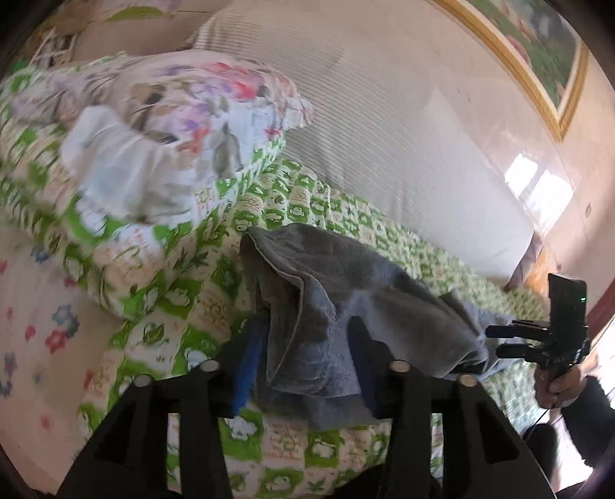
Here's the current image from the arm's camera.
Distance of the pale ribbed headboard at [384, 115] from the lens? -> Roughly 17.5 inches from the viewpoint.
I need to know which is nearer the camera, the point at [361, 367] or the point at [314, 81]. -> The point at [361, 367] is the nearer one.
